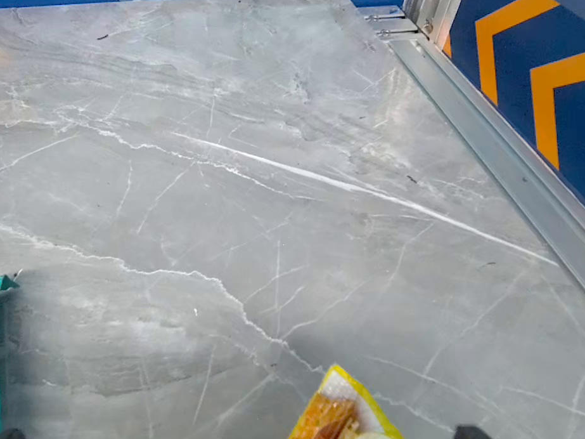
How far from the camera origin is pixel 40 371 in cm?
17.1

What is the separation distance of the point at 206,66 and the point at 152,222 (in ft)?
0.507

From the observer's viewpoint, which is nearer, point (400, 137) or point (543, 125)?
point (400, 137)

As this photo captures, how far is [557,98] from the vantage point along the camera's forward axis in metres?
0.362

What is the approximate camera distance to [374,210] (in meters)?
0.254

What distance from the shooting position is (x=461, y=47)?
17.90 inches

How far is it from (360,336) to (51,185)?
189mm

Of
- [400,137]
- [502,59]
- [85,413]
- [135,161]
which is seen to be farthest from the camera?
[502,59]

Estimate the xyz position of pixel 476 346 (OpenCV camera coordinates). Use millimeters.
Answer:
(81, 54, 209)

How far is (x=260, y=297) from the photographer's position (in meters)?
0.209

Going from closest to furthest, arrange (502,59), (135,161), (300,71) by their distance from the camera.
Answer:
(135,161), (300,71), (502,59)

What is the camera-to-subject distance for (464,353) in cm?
20.5

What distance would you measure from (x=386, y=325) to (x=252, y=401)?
71 millimetres

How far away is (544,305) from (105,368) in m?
0.209

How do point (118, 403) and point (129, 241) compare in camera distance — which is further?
point (129, 241)

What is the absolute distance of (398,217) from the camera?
0.253 metres

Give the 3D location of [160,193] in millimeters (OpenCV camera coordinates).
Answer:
(-79, -15, 242)

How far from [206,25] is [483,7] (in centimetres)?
25.9

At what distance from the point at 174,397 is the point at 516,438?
138 mm

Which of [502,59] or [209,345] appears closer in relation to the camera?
[209,345]

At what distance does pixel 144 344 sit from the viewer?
186mm

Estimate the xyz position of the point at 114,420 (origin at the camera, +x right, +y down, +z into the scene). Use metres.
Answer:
(-0.072, 0.075, 0.165)

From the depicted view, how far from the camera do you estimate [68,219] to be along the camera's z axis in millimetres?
222
